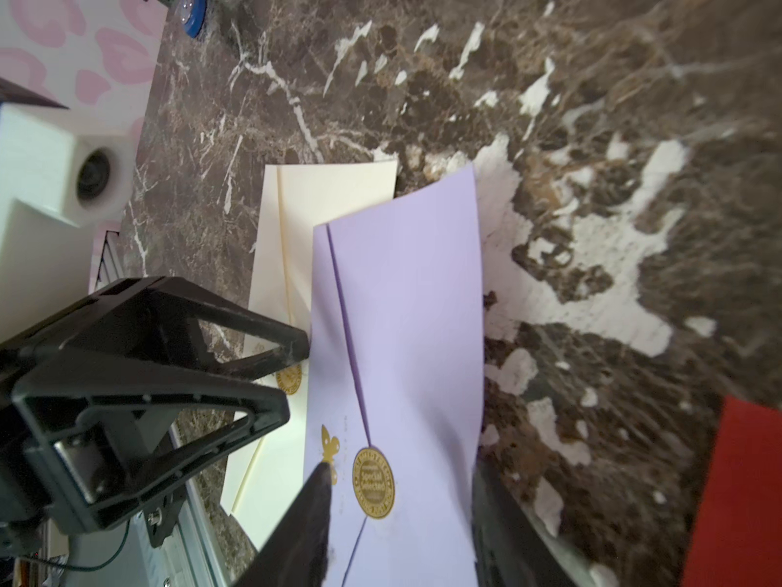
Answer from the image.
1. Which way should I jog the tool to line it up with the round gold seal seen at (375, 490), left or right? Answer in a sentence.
With the gripper as reference, the round gold seal seen at (375, 490) sits to the left.
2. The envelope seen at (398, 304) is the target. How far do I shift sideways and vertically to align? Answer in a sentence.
The lateral and vertical move bringing the gripper in line with the envelope seen at (398, 304) is 0.1 cm to the left and 3.0 cm up.
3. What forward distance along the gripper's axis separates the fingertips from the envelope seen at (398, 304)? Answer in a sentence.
Counting only the direction the gripper points, the envelope seen at (398, 304) is ahead of the jaw tips by 4.6 cm.
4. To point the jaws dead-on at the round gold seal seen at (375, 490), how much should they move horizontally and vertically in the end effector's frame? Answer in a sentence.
The alignment correction needed for the round gold seal seen at (375, 490) in the gripper's frame is 1.0 cm to the left and 3.1 cm down.
